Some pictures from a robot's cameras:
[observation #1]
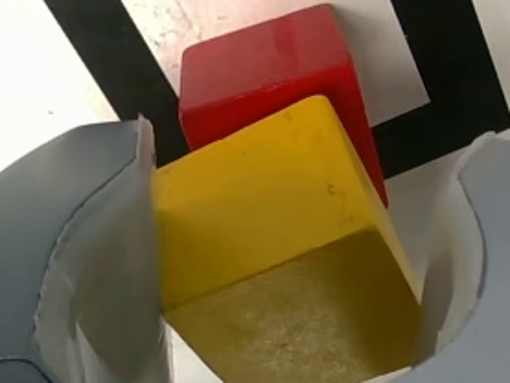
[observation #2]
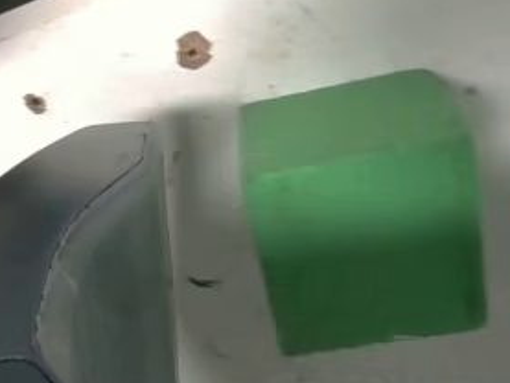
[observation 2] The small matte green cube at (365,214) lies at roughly 13.0 centimeters from the camera.
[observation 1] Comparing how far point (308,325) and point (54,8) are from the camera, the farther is point (54,8).
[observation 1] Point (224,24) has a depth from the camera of 19.2 centimeters.
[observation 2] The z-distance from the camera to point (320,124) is 14.4 centimeters.
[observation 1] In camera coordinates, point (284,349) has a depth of 13.0 centimeters.
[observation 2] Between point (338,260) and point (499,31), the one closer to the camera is point (338,260).
